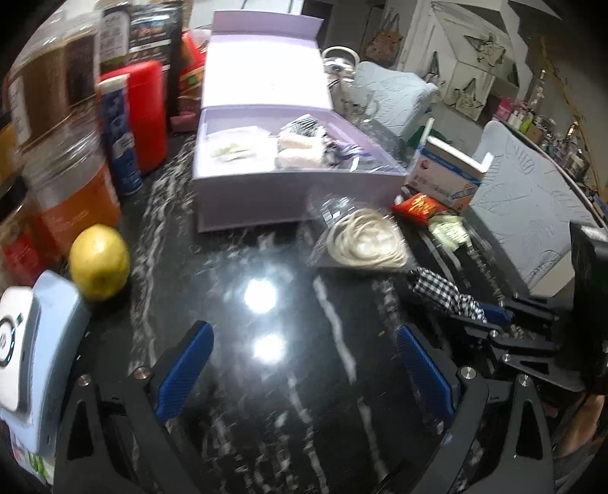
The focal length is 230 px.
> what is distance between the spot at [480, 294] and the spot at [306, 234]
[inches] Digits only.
8.7
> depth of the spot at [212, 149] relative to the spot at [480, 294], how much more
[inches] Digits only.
3.0
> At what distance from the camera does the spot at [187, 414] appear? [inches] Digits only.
4.2
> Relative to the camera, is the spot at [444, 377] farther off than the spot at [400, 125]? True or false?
False.
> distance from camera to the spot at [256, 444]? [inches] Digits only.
4.1
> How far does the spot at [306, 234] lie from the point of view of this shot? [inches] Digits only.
8.9
